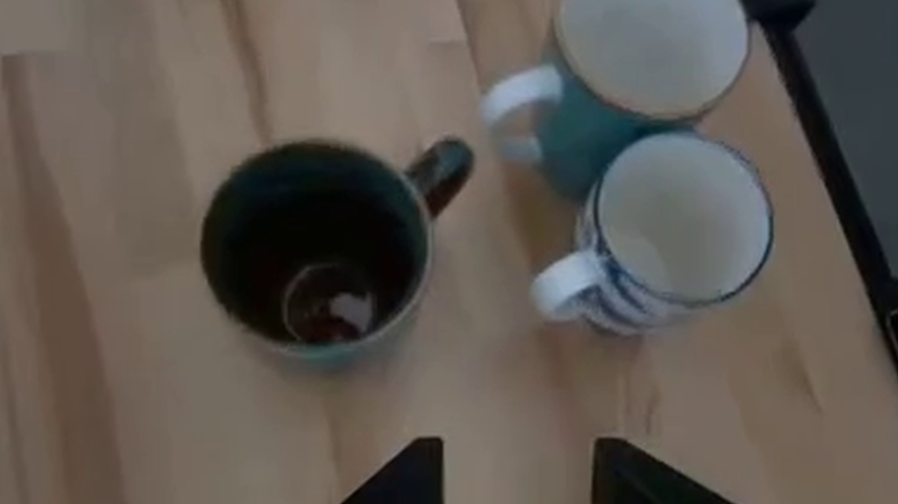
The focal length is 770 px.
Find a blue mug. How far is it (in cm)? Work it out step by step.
Pixel: (649, 45)
Edges: (553, 24), (694, 124)
Apparent size = √((694 - 553)² + (124 - 24)²) = 173 px
True size ≈ 8.0 cm
Distance from the camera = focal length × true size / apparent size = 770 × 8.0 / 173 = 35.6 cm
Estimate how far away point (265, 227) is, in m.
0.366
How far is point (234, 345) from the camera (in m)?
0.421
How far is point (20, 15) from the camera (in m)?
0.453
